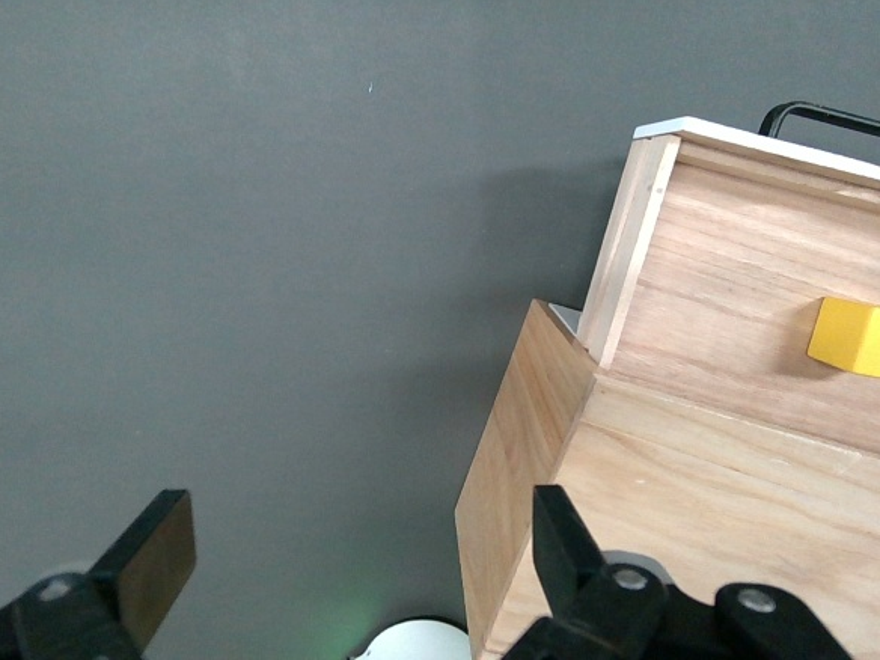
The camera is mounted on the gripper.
> The block @ (844, 336): still ahead of the fingertips after they advance 61 centimeters in the direction they face?
No.
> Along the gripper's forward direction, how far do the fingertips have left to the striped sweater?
No striped sweater visible.
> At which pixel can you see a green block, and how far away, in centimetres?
Not in this picture.
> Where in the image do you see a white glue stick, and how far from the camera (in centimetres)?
No white glue stick visible.
